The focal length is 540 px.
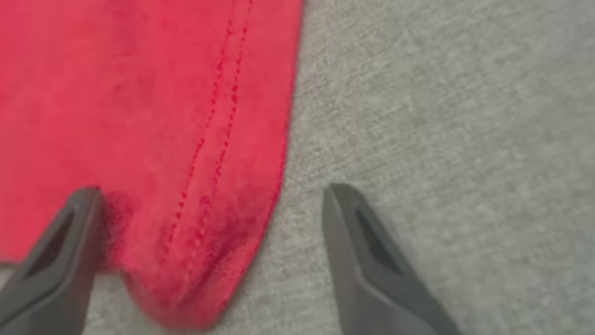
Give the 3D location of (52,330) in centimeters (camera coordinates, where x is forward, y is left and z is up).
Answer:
(7.6, 3.6, -2.4)

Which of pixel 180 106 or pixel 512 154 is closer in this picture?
pixel 512 154

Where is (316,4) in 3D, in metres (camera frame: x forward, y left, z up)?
(0.127, -0.004, 0.038)

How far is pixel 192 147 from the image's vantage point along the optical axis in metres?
0.114

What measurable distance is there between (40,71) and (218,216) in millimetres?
65

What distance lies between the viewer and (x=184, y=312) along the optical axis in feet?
0.340

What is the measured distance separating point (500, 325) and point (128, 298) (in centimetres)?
7.1

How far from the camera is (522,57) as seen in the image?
10.3cm

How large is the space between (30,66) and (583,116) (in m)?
0.123

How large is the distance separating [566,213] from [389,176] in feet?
0.092

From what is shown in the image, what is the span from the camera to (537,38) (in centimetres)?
10.4

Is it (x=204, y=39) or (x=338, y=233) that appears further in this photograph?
(x=204, y=39)

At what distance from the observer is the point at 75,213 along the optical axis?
0.093m

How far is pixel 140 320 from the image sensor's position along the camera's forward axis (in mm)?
111

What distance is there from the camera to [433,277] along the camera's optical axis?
95 mm

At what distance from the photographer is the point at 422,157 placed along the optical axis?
0.103 metres

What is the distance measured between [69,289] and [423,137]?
67 mm

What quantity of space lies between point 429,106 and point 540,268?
34 millimetres

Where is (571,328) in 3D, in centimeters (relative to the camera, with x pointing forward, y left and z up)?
(8.5, -3.9, -2.3)

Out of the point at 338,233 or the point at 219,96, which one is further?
the point at 219,96

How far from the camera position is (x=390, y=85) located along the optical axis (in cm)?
11.1
